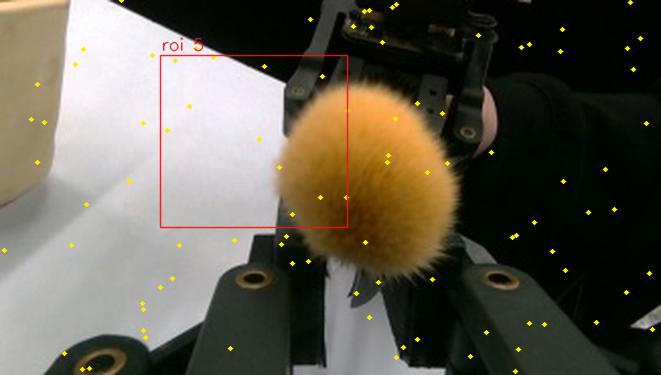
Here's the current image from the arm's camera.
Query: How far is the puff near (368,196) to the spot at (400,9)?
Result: 12.7 centimetres
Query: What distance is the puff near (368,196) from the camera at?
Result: 6.8 centimetres
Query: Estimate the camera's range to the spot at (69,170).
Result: 26.9 centimetres
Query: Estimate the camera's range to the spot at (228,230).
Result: 28.9 centimetres
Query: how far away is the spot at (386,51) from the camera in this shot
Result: 17.4 centimetres
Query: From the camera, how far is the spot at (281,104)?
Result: 47.3 centimetres
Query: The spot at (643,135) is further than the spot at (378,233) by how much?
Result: 23.6 centimetres
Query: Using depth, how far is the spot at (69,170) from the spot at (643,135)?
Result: 37.5 centimetres
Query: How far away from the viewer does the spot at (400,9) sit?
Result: 17.3 centimetres
